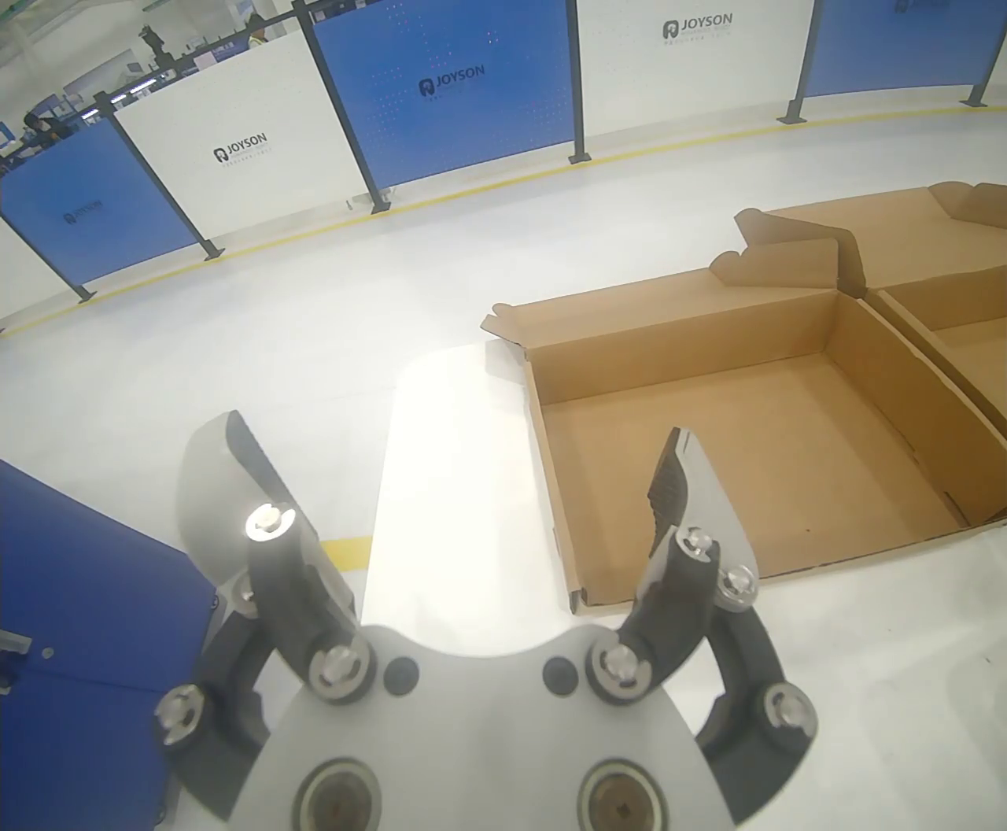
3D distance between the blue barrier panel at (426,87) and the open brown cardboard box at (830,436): 285 cm
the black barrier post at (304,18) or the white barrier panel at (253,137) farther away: the white barrier panel
